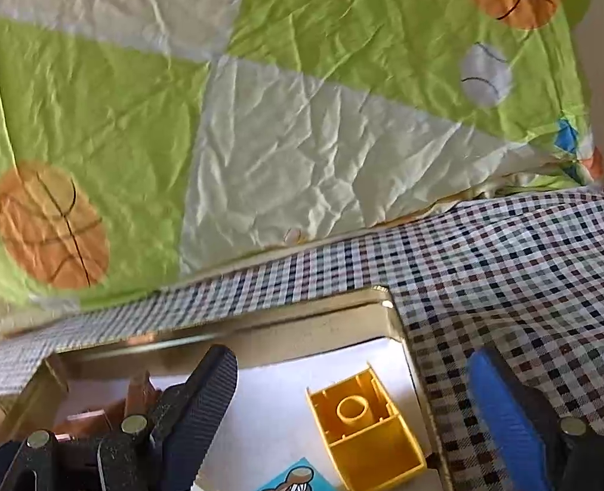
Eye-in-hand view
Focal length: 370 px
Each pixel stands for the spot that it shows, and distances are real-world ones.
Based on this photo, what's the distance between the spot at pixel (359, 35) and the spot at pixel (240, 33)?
About 11cm.
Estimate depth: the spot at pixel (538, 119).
About 31cm.
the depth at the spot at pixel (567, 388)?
About 15cm.
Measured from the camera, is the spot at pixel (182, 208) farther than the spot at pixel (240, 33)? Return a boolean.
True
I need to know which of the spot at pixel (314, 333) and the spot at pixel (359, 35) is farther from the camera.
The spot at pixel (359, 35).
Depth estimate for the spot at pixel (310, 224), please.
About 36cm.
